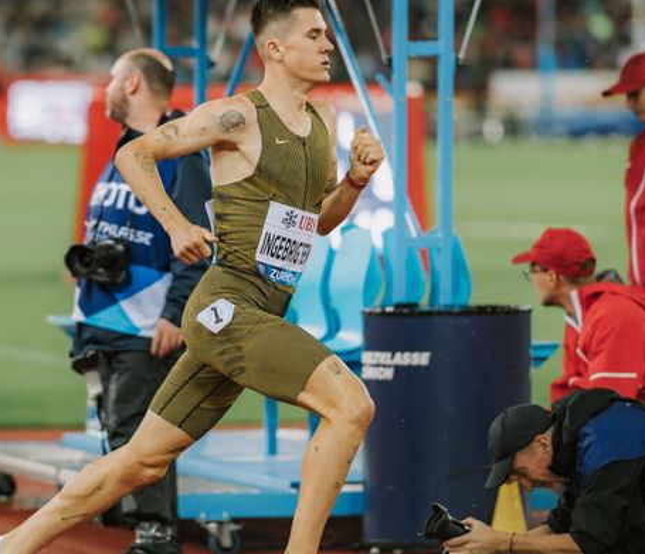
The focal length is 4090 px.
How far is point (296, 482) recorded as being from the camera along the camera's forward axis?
17.8 m

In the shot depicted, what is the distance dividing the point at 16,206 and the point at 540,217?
9.08 metres

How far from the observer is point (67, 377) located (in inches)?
1144

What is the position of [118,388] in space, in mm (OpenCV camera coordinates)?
(-817, 448, 16375)

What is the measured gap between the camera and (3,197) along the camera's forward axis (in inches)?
2429

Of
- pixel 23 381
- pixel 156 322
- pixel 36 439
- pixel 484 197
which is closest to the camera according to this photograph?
pixel 156 322

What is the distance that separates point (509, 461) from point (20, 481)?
8352 mm

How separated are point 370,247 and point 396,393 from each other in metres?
2.62

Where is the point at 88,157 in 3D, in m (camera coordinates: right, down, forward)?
(-1.65, -0.84, 28.85)

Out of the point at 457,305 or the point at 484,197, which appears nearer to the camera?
the point at 457,305

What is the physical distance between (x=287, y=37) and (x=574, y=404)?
5.16 feet

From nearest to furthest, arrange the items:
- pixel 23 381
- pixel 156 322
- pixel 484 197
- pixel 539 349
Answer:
pixel 156 322 → pixel 539 349 → pixel 23 381 → pixel 484 197

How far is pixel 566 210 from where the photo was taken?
54.8 metres

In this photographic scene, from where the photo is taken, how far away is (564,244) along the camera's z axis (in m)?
16.1

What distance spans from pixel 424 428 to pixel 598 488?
12.7 ft

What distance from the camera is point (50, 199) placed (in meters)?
61.0

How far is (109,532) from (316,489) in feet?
17.7

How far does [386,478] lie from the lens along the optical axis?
55.5ft

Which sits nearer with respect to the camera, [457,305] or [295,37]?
[295,37]

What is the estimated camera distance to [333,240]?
67.8 ft

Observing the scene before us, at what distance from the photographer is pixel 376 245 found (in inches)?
797

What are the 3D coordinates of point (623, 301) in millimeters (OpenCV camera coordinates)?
(1165, 93, 15851)

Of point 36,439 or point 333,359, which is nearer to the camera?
point 333,359
